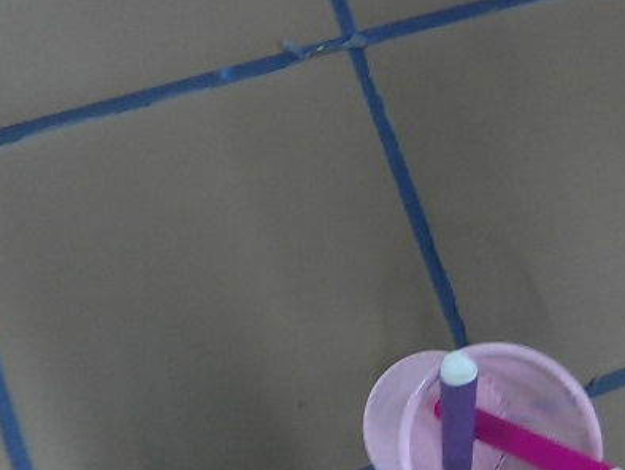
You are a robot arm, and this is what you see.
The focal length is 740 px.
depth to the point at [172, 419] (cm) ... 38.9
d(the point at [608, 358], the point at [233, 448]) (cm) ... 22.1
the point at [560, 332] z-depth (cm) ... 42.4
